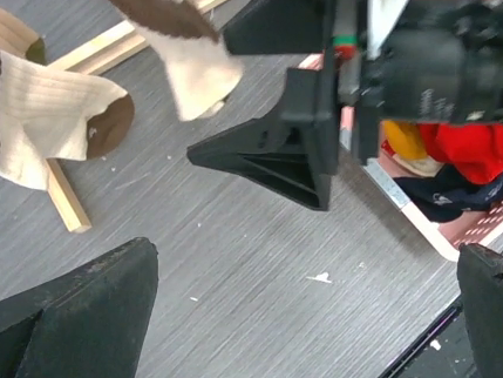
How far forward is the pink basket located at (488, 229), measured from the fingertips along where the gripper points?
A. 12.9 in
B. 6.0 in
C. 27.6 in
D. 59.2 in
B. 6.0 in
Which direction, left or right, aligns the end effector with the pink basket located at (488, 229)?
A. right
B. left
A. right
